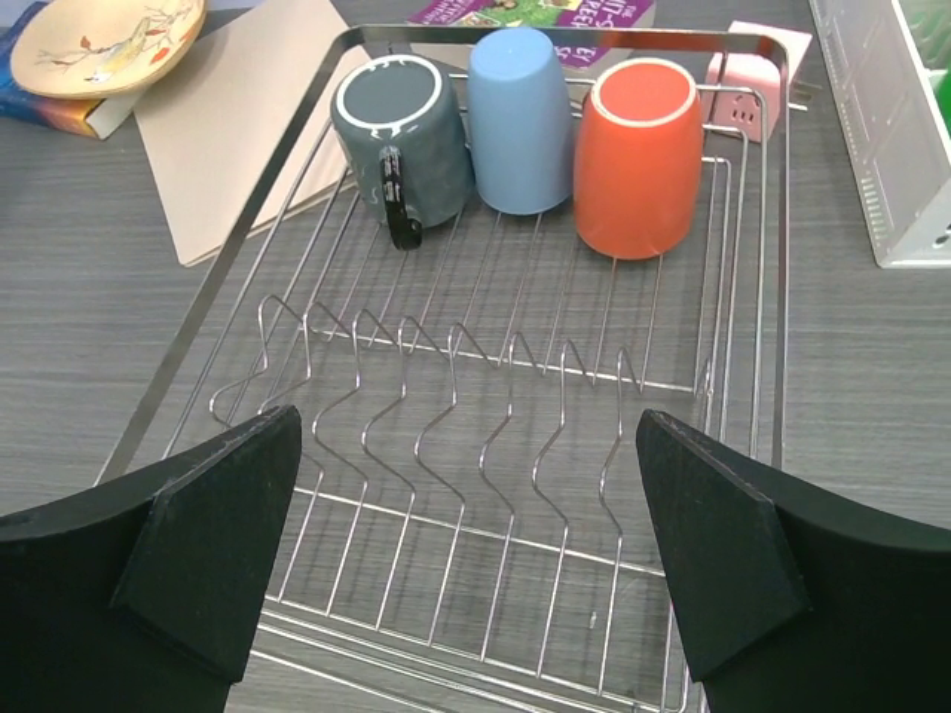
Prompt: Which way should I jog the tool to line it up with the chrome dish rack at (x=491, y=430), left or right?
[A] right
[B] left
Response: A

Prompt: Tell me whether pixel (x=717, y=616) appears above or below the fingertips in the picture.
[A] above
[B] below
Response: B

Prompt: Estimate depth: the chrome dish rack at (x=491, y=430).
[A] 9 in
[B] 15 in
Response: B

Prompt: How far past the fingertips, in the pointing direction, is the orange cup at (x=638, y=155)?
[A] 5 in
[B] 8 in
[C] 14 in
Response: B

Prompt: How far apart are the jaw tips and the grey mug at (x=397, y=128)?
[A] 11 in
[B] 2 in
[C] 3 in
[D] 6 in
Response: A

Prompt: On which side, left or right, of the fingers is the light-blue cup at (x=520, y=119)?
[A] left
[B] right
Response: B

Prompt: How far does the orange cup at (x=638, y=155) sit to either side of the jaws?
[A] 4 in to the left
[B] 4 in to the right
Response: B

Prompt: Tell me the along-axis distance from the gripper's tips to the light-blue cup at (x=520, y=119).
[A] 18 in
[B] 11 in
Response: B

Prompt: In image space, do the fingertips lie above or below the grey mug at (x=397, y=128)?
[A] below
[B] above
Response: A

